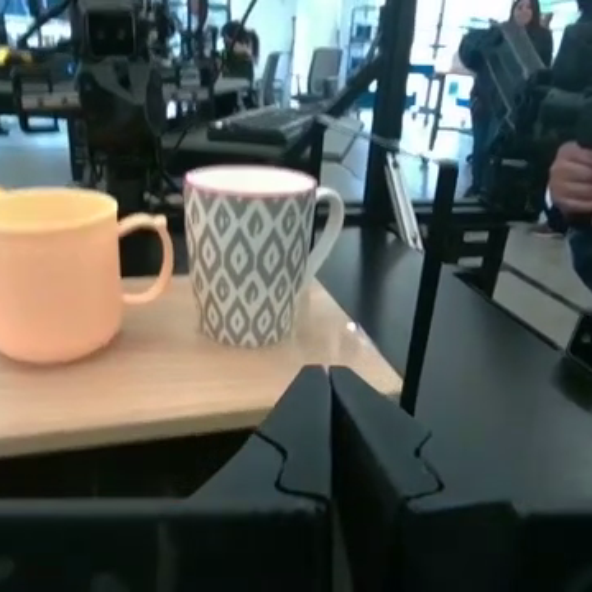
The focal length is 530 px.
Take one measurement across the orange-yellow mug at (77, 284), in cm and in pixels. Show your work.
True size ≈ 11.0 cm
Edge pixels: (54, 188), (93, 351)
Size in pixels = sqrt((93 - 54)^2 + (351 - 188)^2) = 168 px
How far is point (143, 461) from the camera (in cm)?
32.4
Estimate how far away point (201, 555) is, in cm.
3.6
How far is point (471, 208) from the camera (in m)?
0.88
